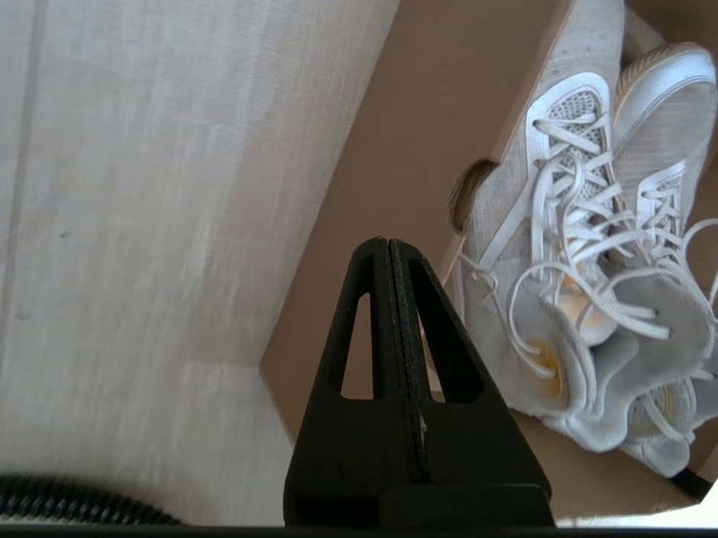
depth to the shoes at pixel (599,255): 28 centimeters
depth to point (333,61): 26 centimeters
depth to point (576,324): 26 centimeters
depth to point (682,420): 30 centimeters
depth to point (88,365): 26 centimeters
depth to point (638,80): 29 centimeters
